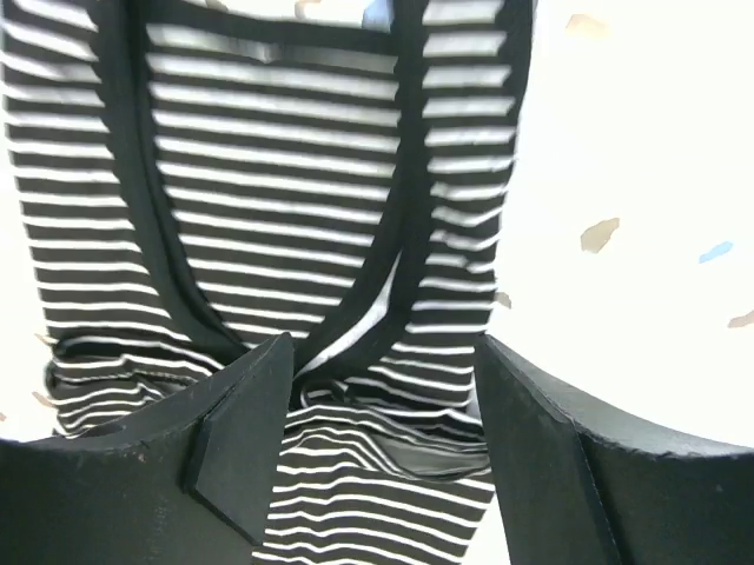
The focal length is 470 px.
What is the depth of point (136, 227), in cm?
19.3
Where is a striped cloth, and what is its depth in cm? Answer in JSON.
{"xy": [284, 164], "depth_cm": 17.9}
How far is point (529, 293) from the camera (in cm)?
19.2
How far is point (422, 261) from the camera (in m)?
0.190
